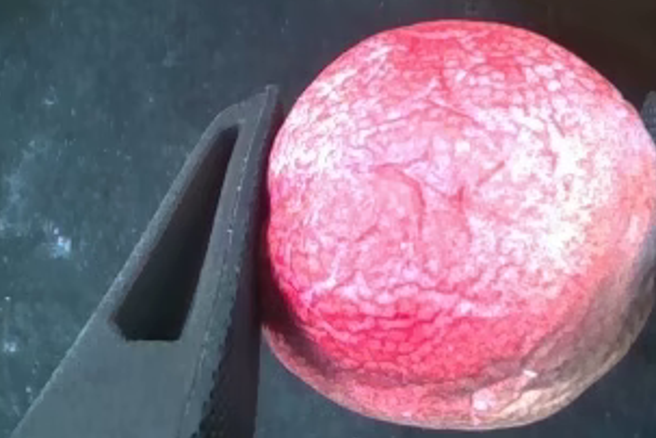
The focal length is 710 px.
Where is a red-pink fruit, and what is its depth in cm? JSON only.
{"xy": [464, 237], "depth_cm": 9.2}
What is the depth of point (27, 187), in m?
0.158
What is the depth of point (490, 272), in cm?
9.2
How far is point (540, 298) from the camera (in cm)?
9.3
